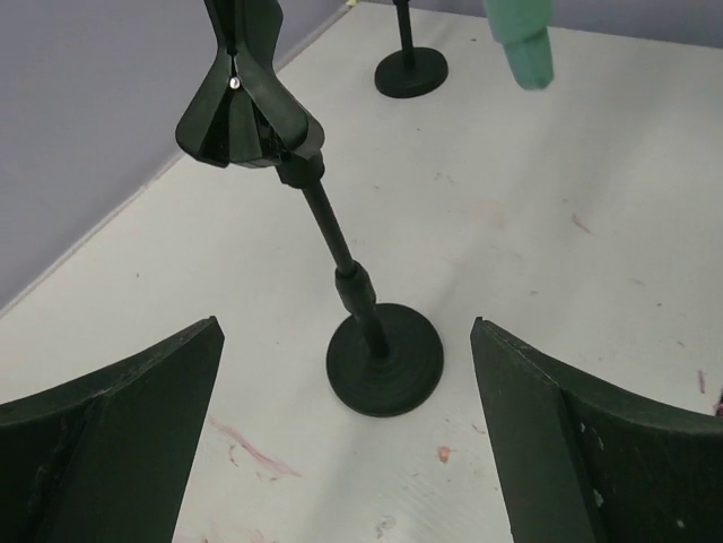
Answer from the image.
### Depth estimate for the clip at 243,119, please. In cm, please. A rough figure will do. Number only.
16

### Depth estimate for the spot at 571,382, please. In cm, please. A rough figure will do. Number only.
9

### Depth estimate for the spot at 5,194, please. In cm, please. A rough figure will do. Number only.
53

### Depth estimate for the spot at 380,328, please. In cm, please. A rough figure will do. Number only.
36

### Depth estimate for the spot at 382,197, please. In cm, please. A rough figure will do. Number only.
54

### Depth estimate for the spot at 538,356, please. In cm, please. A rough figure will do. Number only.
11

